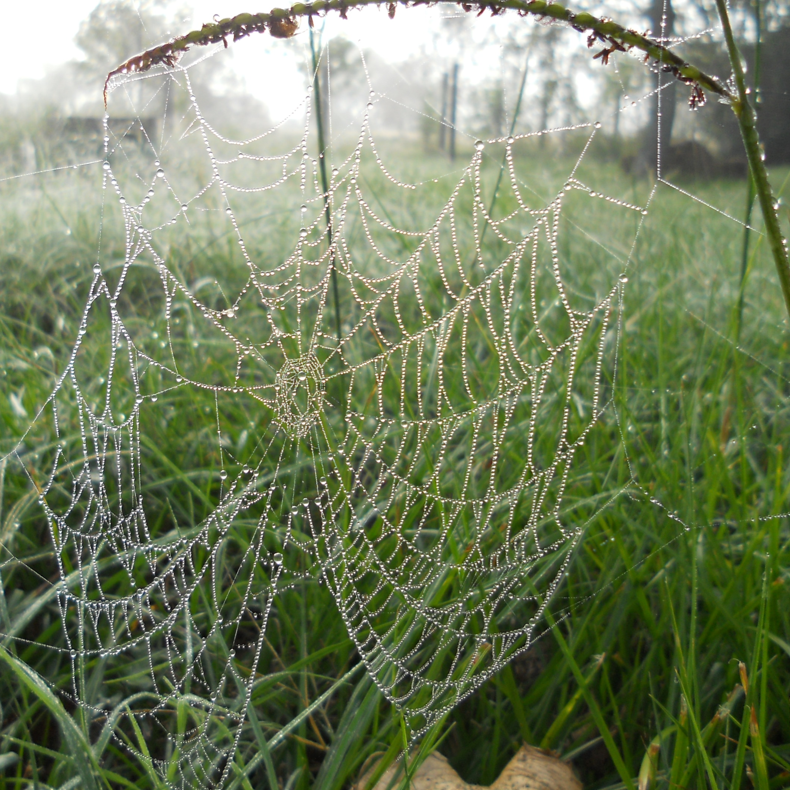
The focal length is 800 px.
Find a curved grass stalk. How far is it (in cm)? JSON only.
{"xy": [394, 0], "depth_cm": 18.9}
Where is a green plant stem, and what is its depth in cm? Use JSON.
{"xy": [322, 170], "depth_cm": 32.5}
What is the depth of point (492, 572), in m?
0.330
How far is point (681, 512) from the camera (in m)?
0.335
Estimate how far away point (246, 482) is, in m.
0.378
